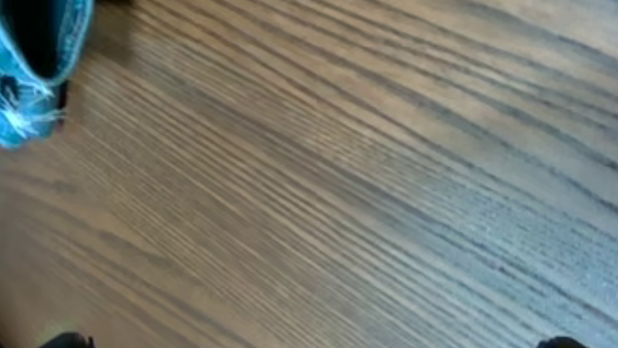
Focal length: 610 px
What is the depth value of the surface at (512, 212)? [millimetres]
It's roughly 166 millimetres from the lens.

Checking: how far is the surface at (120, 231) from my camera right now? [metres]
Roughly 0.300 metres.

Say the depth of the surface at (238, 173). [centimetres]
Maybe 23.1 centimetres.

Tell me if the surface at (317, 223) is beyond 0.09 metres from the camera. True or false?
true

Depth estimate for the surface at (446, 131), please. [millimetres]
I'd estimate 170 millimetres.

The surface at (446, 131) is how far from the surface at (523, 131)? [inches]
The distance is about 0.9 inches.

